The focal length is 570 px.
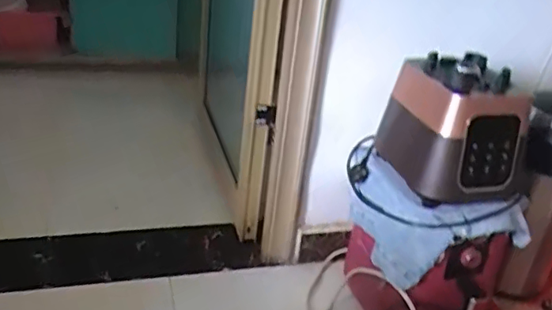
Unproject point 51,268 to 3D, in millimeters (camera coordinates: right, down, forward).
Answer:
(-465, 235, 1172)

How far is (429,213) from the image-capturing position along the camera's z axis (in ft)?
3.051

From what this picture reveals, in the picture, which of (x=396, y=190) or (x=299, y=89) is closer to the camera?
(x=396, y=190)

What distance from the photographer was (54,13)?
83.51 inches

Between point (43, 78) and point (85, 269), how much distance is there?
1.206 metres

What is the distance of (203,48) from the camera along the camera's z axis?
5.451ft

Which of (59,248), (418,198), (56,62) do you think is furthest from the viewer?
(56,62)

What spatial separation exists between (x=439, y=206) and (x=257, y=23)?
1.571 ft

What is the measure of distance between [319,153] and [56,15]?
1426mm

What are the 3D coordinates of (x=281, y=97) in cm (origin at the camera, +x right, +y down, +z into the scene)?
(1.0, -11.3, 111.5)

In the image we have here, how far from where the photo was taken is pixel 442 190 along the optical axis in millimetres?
914

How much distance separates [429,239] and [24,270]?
802 mm

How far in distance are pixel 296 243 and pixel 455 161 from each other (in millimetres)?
447

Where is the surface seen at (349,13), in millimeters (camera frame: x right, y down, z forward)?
(130, -251, 1008)

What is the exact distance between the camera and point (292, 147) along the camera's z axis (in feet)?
3.795

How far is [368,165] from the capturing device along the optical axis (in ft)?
3.444

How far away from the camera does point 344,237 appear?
1228 mm

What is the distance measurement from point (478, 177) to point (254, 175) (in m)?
0.483

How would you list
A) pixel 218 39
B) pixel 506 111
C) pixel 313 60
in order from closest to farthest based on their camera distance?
1. pixel 506 111
2. pixel 313 60
3. pixel 218 39

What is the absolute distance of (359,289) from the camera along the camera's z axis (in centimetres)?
107.9

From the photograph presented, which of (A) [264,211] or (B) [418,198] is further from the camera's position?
(A) [264,211]

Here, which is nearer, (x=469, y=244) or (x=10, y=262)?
(x=469, y=244)

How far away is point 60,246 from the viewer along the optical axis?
123.7 cm
